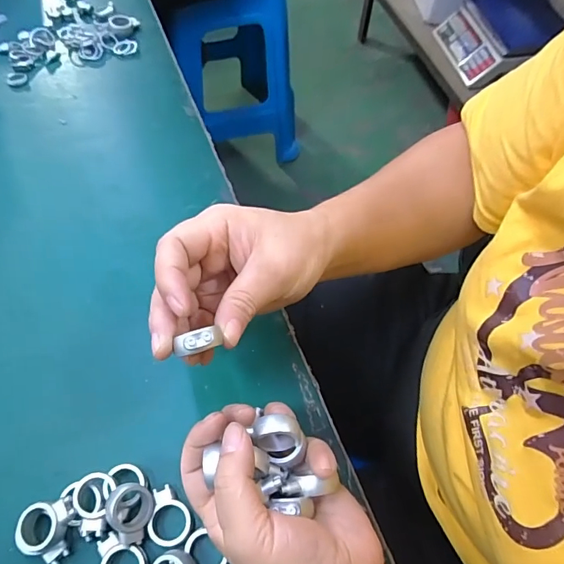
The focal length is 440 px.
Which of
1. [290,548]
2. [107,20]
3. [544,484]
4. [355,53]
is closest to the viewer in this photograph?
[290,548]

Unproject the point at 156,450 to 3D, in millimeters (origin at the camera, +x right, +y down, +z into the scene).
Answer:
(-82, 110, 266)

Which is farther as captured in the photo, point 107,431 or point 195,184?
point 195,184

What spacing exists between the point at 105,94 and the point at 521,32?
125.2 centimetres

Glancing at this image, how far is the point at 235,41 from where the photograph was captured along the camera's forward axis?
1536 millimetres

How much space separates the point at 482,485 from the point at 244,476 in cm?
13.5

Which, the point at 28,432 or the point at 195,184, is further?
the point at 195,184

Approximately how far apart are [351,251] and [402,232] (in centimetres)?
4.7

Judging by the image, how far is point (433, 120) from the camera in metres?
1.745

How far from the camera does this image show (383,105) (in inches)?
65.77

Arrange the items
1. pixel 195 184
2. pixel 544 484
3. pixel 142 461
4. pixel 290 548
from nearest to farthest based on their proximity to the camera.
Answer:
pixel 290 548
pixel 544 484
pixel 142 461
pixel 195 184

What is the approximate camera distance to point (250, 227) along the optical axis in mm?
254

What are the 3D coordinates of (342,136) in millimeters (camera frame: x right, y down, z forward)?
(189, -473, 1589)

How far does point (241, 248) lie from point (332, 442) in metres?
0.139

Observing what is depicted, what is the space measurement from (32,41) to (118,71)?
0.343 feet

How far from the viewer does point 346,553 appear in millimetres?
197

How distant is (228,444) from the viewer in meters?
0.206

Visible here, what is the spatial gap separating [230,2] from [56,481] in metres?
1.167

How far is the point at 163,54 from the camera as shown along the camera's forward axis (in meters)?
0.511

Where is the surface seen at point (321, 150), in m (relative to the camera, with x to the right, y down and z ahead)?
(0.117, -0.416, 1.538)

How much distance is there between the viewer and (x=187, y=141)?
44.6 centimetres

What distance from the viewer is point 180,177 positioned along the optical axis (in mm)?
424

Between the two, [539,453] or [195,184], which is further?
[195,184]
